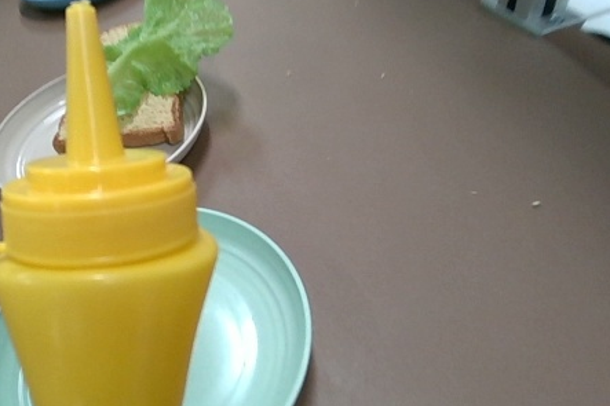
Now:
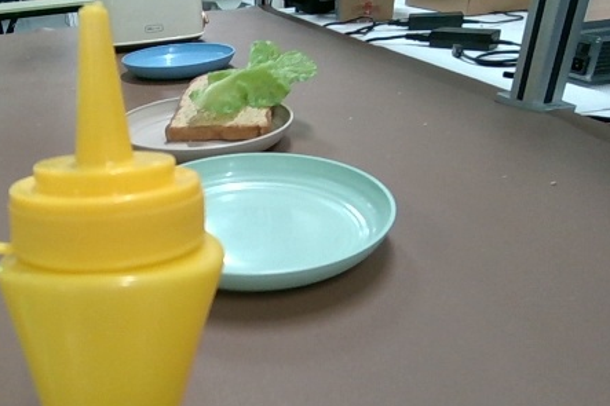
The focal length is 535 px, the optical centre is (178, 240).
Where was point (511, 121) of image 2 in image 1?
[495, 59]
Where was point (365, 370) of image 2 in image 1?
out of view
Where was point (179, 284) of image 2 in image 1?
moved
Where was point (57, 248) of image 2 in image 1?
moved
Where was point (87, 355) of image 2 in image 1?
moved
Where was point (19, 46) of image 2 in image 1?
out of view
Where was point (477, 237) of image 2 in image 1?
[423, 341]
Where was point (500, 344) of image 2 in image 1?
out of view
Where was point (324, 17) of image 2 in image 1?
out of view
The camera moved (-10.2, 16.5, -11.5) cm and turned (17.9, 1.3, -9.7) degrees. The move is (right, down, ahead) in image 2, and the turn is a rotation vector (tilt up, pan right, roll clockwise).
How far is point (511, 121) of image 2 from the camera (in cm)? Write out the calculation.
In image 1: (495, 59)
Lens distortion: small
With the camera's turn undone = (495, 59) rotated by (-17.9, -1.3, 9.7) degrees = (478, 284)
Shift in y = 284 - 121 = 163 px
Pixels from centre = 284 - 240 = 44 px
Depth = (focal length × move down - pixels from centre × move ahead) / shift = (535 × 16.5 - 44 × (-11.5)) / 163 = (8827.5 - (-506)) / 163 = 9333.5 / 163 = 57.3 cm
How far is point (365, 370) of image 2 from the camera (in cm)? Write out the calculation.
In image 1: out of view, so can't triangulate
Depth by eye ≈ 27.2 cm
